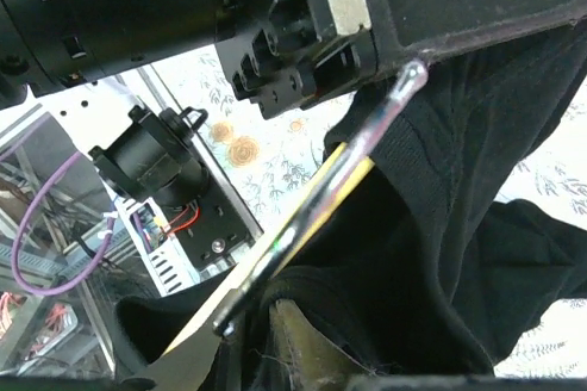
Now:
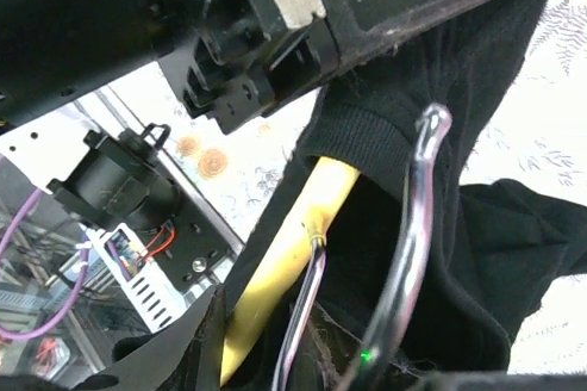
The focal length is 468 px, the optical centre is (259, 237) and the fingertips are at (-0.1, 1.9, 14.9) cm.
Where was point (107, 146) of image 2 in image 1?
[149, 121]
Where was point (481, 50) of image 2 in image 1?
[507, 82]
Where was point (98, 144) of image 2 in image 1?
[141, 119]
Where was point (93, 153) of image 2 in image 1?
[135, 126]
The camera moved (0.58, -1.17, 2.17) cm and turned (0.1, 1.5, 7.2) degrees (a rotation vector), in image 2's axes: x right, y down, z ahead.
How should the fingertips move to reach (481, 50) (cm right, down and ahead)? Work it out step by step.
Match in image 1: (507, 82)
Lens distortion: too large to triangulate
Depth ≈ 12.9 cm
Right of the camera = (x - centre x) × depth / focal length = (481 - 259) × 12.9 / 468 = 6.1 cm
Down from the camera = (y - centre y) × depth / focal length = (50 - 237) × 12.9 / 468 = -5.2 cm
From the fingertips = (right, down, depth) - fingertips = (6.1, -5.2, 12.9) - (-0.1, 1.9, 14.9) = (6.2, -7.1, -2.0) cm
Between the fingers? no
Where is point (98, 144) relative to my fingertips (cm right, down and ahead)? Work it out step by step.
Match in image 1: (141, 119)
Lens distortion: small
Corrected for the turn = (141, 119) rotated by (-0.1, -1.5, -7.2) degrees = (114, 136)
Parallax in x = 114 - 98 = 16 px
Pixels from centre = 114 - 259 = -145 px
Depth = (focal length × move right - pixels from centre × move ahead) / parallax = (468 × 0.58 - (-145) × 2.17) / 16 = (271.44 - (-314.65)) / 16 = 586.09 / 16 = 36.6 cm
Right of the camera = (x - centre x) × depth / focal length = (98 - 259) × 36.6 / 468 = -12.6 cm
Down from the camera = (y - centre y) × depth / focal length = (144 - 237) × 36.6 / 468 = -7.3 cm
From the fingertips = (right, down, depth) - fingertips = (-12.6, -7.3, 36.6) - (-0.1, 1.9, 14.9) = (-12.5, -9.2, 21.7) cm
Between the fingers? no
